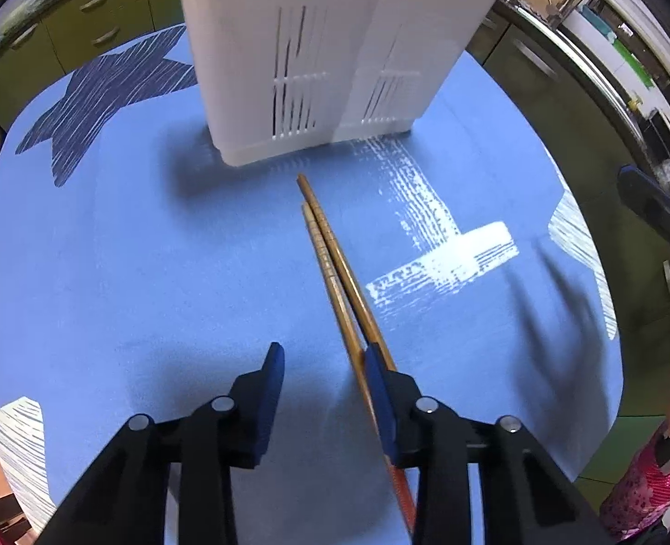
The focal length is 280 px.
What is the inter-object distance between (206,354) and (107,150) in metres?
0.16

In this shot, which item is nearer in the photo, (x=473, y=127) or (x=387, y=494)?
(x=387, y=494)

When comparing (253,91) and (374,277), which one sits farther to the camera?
(374,277)

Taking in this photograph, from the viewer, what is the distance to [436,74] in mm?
124

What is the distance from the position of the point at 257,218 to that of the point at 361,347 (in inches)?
3.33

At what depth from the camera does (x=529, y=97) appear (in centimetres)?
44.4

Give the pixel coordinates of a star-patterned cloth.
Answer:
[91,104]

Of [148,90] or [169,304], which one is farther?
[148,90]

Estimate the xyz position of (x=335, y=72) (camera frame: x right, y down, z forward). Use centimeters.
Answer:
(0.1, -9.1, 10.6)

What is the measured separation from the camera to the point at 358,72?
0.11 meters

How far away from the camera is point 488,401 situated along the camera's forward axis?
140 millimetres

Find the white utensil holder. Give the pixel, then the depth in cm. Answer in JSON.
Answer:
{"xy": [317, 58], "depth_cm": 9.4}

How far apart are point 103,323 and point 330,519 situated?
0.16m

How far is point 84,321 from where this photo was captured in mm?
109

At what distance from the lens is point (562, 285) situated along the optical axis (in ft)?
0.58

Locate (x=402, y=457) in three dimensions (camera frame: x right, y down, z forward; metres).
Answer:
(0.019, 0.049, 0.063)

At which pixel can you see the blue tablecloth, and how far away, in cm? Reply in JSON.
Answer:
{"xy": [142, 265], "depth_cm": 12.5}

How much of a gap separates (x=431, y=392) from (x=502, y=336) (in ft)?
0.20

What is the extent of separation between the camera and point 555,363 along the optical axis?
0.16 metres

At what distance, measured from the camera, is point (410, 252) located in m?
0.15
